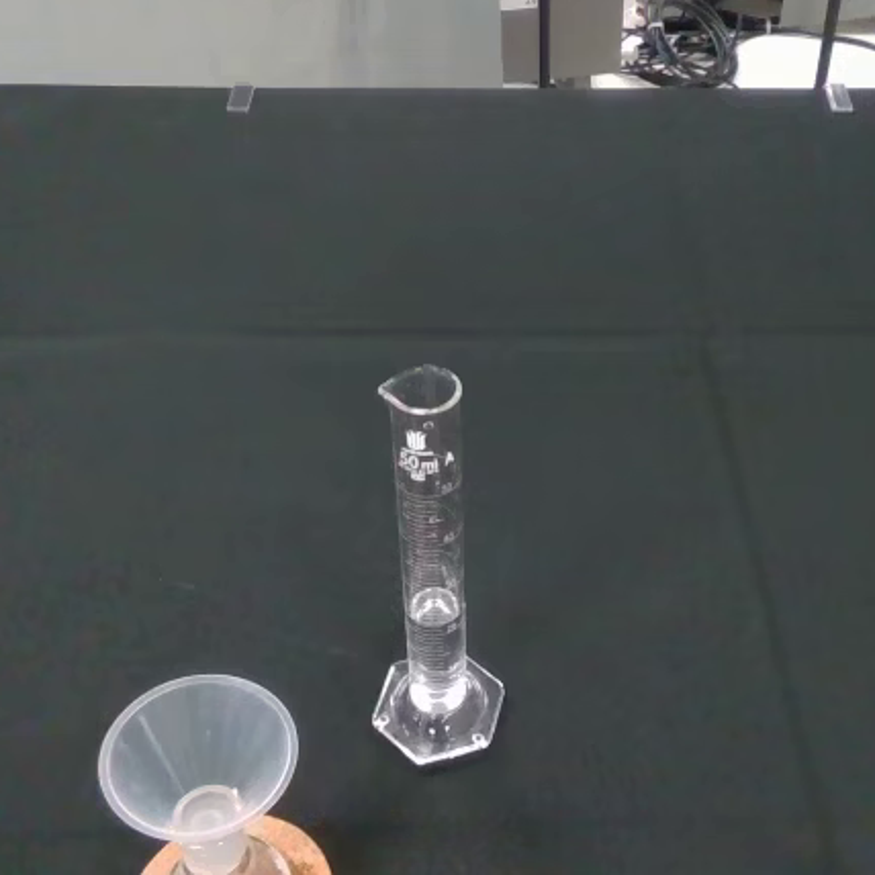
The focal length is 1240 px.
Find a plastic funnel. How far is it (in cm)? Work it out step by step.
Position in the image: (199, 761)
Endpoints: (116, 722), (273, 804)
Size in pixels = √((273 - 116)² + (804 - 722)²) = 177 px
Actual size ≈ 6.2 cm
Distance from the camera = focal length · actual size / size in pixels = 1240 · 6.2 / 177 = 43.4 cm
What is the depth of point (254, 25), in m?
1.77
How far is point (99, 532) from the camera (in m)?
0.66
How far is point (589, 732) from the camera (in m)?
0.58
